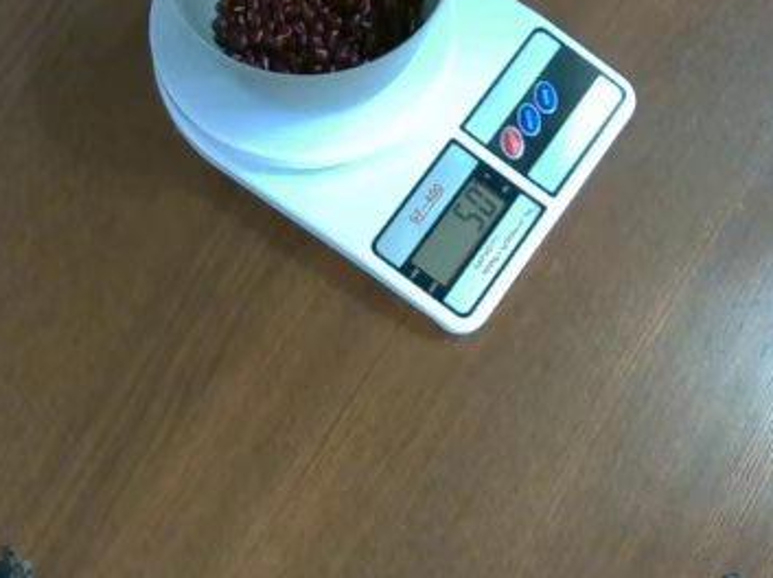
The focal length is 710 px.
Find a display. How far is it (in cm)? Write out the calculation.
Pixel: (458, 230)
Endpoints: (428, 275), (492, 189)
Span in pixels = sqrt((492 - 428)**2 + (275 - 189)**2) = 107 px
Real span ~ 5.2 cm
Distance = focal length * real span / span in pixels = 710 * 5.2 / 107 = 34.5 cm
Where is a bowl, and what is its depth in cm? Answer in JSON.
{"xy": [342, 86], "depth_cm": 28.9}
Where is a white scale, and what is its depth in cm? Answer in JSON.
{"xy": [430, 176], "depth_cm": 33.0}
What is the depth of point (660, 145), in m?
0.356
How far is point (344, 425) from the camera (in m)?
0.331
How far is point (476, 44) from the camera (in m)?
0.341
